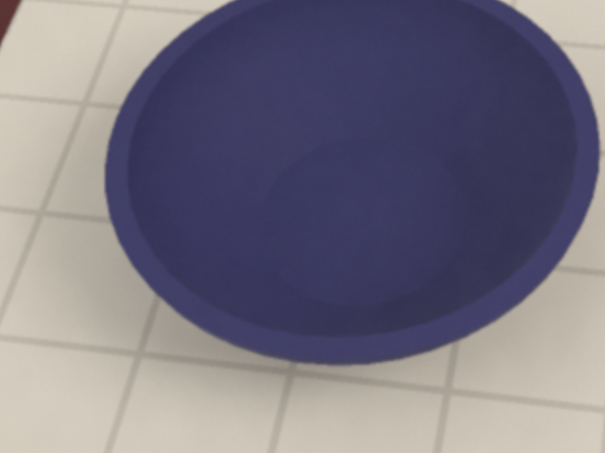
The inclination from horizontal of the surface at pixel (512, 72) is 56 degrees.
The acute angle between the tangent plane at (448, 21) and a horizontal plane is 63 degrees.
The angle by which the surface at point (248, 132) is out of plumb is 51 degrees.
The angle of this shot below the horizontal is 54 degrees.
